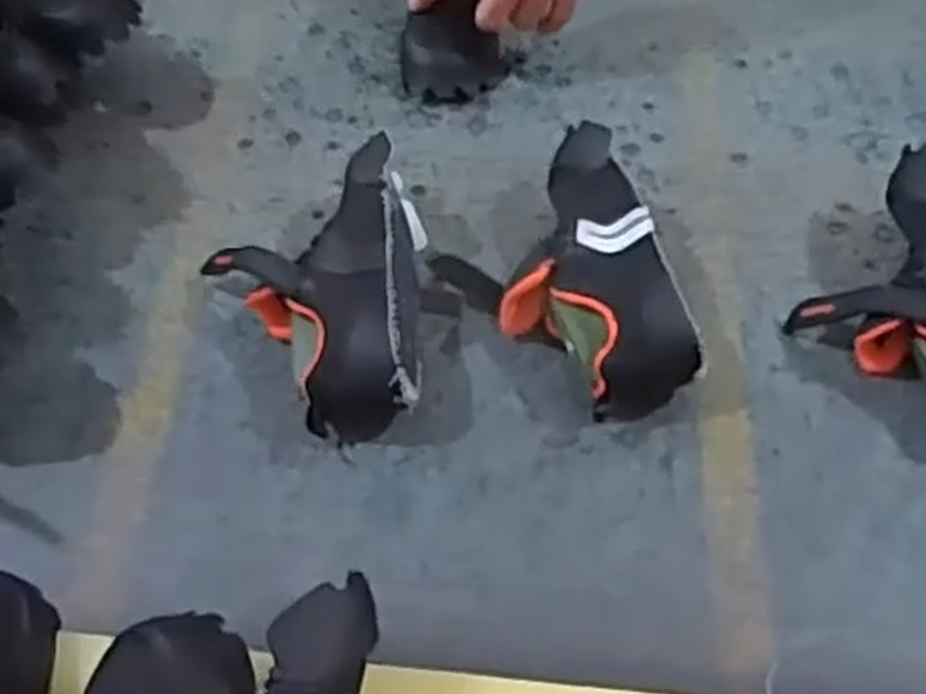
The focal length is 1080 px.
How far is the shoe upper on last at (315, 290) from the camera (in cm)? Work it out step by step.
Endpoints: (236, 246), (370, 441)
Physical span ≈ 14.6 cm
Apparent span = √((370 − 236)² + (441 − 246)²) = 237 px
Distance = focal length × physical span ÷ apparent span = 1080 × 14.6 ÷ 237 = 66.5 cm
